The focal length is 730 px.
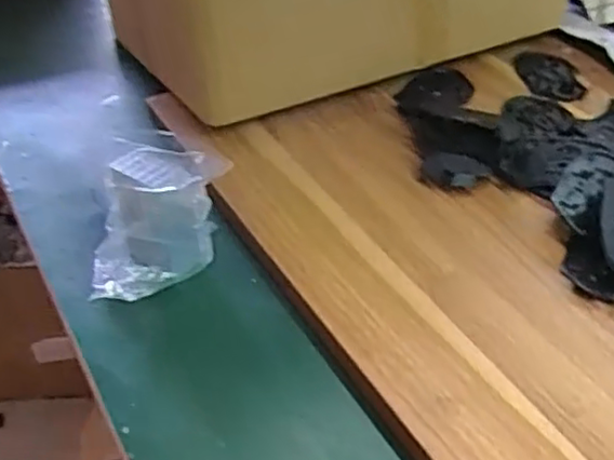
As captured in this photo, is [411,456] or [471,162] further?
[471,162]

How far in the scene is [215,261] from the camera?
2.252 ft

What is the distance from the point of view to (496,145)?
739 mm

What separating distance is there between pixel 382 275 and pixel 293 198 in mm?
131

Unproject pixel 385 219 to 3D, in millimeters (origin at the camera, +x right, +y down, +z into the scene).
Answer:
(78, -10, 729)

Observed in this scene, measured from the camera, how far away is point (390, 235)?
0.714 metres

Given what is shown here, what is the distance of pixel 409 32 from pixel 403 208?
43.3 cm

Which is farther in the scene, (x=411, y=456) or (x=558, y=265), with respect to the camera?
(x=558, y=265)

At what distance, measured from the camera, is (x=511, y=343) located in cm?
58.3

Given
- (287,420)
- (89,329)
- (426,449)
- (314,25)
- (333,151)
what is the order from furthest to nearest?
(314,25)
(333,151)
(89,329)
(287,420)
(426,449)

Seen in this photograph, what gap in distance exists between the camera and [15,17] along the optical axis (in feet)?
3.547

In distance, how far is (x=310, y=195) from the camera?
2.382ft

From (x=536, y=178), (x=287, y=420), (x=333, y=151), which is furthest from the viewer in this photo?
(x=333, y=151)

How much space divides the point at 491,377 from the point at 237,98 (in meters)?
0.984

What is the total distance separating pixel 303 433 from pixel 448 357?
0.417 feet

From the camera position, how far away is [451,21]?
101.2 cm

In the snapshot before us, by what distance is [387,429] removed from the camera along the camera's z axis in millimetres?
547

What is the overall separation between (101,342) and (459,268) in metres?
0.319

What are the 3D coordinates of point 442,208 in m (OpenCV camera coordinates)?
(0.132, -0.020, 0.711)

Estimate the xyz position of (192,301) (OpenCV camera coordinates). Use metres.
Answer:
(-0.102, 0.065, 0.659)

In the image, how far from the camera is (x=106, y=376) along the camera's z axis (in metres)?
0.612

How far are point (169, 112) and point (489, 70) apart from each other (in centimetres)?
38.2
